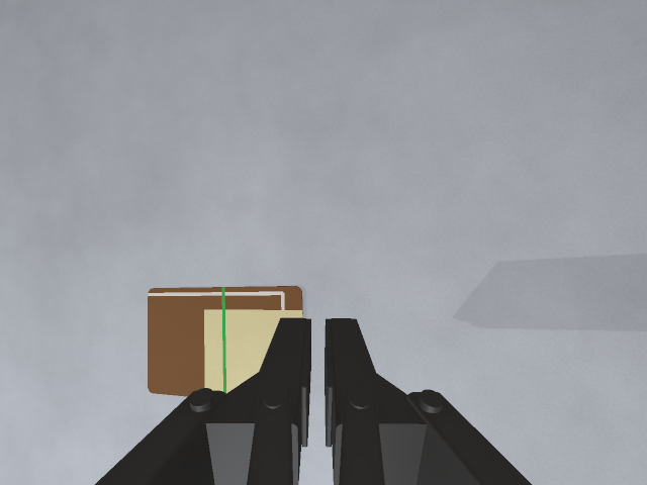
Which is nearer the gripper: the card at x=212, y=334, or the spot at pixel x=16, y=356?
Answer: Looks like the card at x=212, y=334.
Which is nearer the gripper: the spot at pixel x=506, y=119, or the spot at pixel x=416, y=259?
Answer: Looks like the spot at pixel x=416, y=259.
